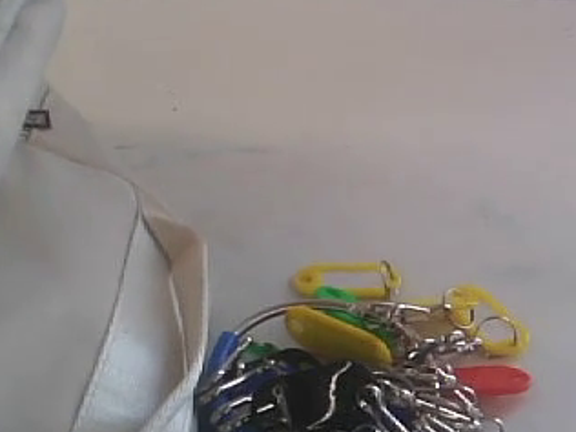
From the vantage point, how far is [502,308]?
385 millimetres

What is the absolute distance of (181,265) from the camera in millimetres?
371

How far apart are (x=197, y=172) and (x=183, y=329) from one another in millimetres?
145

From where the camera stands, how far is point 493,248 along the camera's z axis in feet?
1.385

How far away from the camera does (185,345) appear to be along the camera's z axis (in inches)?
13.66

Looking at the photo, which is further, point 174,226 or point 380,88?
point 380,88

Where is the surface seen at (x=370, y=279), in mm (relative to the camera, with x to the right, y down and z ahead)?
(37, 29, 403)

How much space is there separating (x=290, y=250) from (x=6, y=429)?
179 mm

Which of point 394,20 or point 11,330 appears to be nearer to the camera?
point 11,330

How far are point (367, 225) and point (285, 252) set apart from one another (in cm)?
4.6

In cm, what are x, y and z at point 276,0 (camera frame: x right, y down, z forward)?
(-0.9, -16.2, 69.1)

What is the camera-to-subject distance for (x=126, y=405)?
0.305 metres

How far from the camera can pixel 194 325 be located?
35.1 cm

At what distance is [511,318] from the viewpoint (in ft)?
1.244

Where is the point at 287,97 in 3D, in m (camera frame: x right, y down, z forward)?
(0.000, -0.072, 0.554)

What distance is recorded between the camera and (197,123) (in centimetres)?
52.9

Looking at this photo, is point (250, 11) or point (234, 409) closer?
point (234, 409)

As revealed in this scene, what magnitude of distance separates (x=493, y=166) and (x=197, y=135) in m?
0.166

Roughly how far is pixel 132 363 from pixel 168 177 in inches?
6.89

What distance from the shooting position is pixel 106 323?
32.4cm

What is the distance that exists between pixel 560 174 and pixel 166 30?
30.5cm
